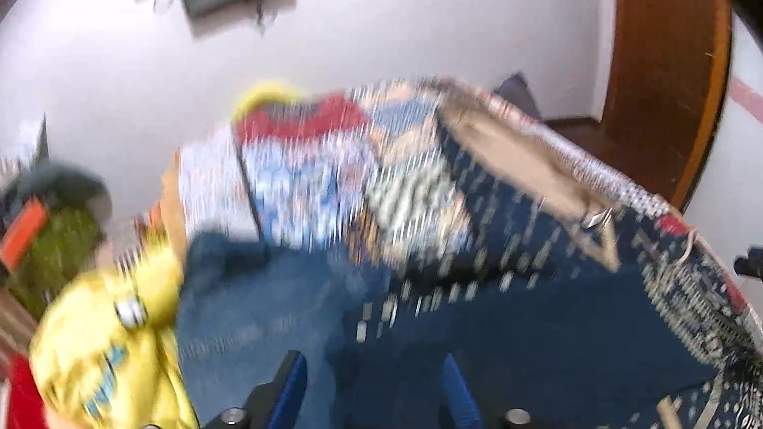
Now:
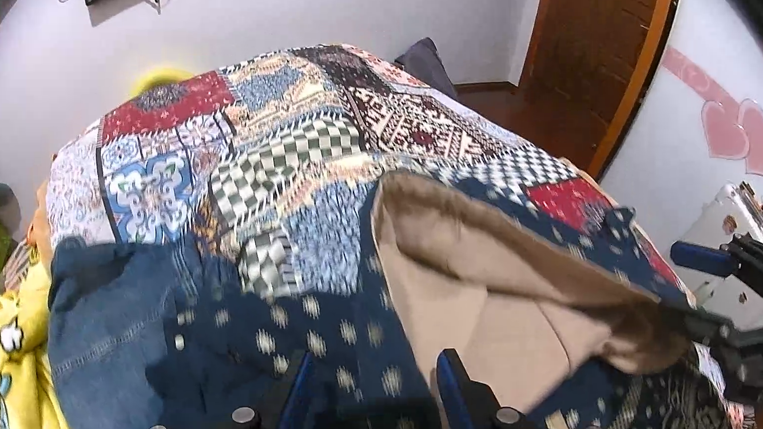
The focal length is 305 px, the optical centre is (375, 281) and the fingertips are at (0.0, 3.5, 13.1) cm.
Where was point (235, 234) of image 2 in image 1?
[397, 244]
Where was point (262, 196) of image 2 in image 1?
[421, 212]
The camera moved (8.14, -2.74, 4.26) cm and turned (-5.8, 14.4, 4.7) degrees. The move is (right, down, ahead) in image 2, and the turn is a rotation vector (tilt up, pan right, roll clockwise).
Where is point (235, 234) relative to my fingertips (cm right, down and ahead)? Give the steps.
Same point in image 1: (397, 244)
Lens distortion: too large to triangulate
Depth by eye ~ 29.3 cm
Right of the camera ~ -14.7 cm
Down from the camera ~ -4.9 cm
From the fingertips = (right, down, depth) - fingertips = (-14.7, -4.9, 29.3) - (0.0, 3.5, 13.1) = (-14.7, -8.4, 16.2) cm
Between the fingers? no
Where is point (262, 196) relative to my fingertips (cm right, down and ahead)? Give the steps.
Same point in image 1: (421, 212)
Lens distortion: too large to triangulate
Depth by eye ~ 30.7 cm
Right of the camera ~ -12.3 cm
Down from the camera ~ -9.2 cm
From the fingertips = (right, down, depth) - fingertips = (-12.3, -9.2, 30.7) - (0.0, 3.5, 13.1) = (-12.3, -12.7, 17.6) cm
Between the fingers? no
